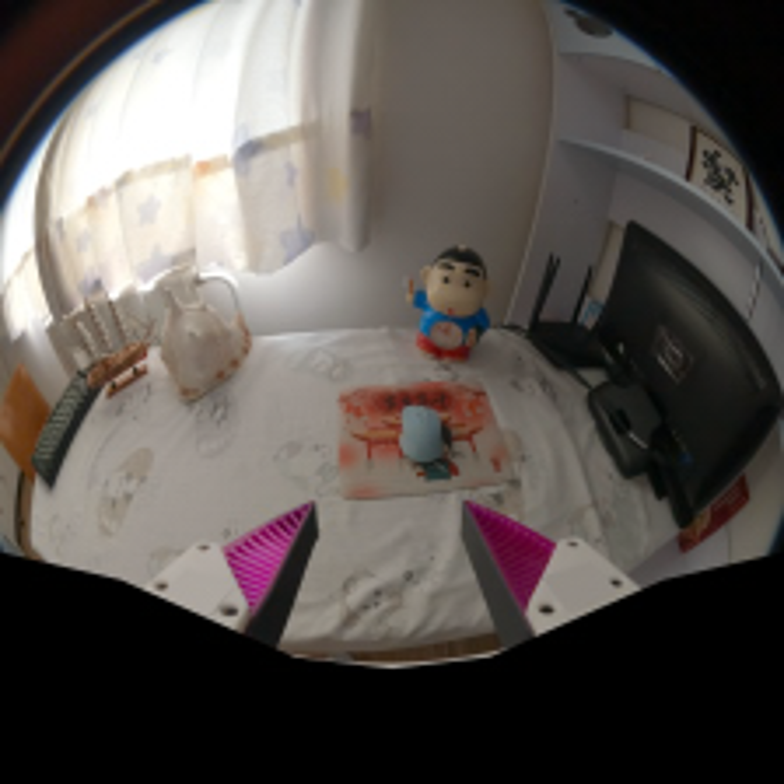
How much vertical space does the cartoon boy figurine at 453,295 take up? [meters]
0.208 metres
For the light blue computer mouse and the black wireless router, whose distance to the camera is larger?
The black wireless router
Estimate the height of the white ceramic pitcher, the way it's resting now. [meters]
0.151 metres
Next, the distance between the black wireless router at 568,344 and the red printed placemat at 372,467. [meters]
0.537 metres
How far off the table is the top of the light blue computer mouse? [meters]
0.044 metres
